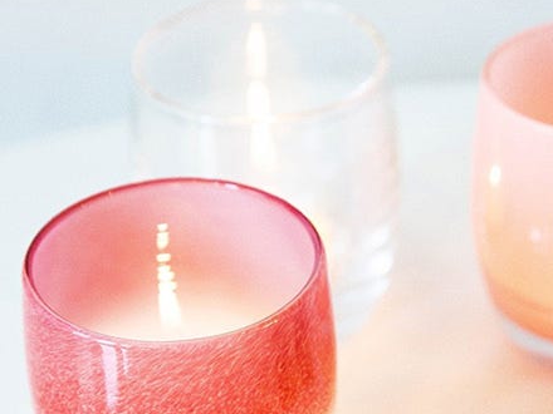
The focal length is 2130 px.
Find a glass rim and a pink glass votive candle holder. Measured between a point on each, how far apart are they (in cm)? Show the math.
Glass rim: at (187, 339), depth ~ 50.4 cm
Pink glass votive candle holder: at (181, 374), depth ~ 48.4 cm
Difference in the image plane ~ 0.8 cm
Depth difference = 50.4 - 48.4 = 2.0 cm
Straight-line distance = sqrt(difference in the image plane**2 + depth difference**2) = sqrt(0.8**2 + 2.0**2) = 2.2 cm
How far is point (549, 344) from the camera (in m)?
0.603
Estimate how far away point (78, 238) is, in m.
0.524
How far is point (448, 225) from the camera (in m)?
0.687
